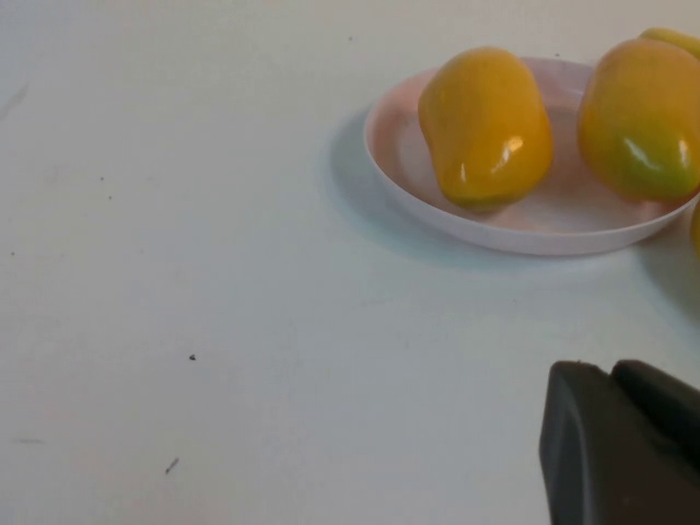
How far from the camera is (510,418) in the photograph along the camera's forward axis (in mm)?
255

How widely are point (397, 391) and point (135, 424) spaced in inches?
4.11

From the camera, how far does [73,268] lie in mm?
331

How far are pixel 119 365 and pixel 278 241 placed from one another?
3.95 inches

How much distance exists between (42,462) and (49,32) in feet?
1.379

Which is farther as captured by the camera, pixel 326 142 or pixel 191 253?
pixel 326 142

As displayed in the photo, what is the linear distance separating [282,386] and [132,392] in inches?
2.42

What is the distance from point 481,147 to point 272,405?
0.489ft

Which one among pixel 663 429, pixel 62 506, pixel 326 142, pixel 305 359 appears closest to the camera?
pixel 663 429

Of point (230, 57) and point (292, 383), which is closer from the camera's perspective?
point (292, 383)

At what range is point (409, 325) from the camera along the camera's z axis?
292mm

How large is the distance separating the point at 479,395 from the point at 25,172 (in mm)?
298

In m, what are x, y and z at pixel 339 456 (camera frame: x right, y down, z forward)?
(-0.002, 0.069, 0.247)

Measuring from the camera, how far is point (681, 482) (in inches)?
2.87

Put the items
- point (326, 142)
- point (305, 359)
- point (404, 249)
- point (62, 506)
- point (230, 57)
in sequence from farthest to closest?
point (230, 57) > point (326, 142) > point (404, 249) > point (305, 359) > point (62, 506)

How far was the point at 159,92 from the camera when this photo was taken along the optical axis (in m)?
0.463

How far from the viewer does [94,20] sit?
562 millimetres

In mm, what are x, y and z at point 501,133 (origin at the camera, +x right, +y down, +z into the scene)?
(71, -63, 304)

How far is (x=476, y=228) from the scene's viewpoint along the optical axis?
1.023 feet

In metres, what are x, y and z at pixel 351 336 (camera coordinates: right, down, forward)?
(0.003, 0.029, 0.289)

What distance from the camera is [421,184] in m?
0.360

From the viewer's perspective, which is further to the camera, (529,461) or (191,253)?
(191,253)

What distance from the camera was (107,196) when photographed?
375 millimetres
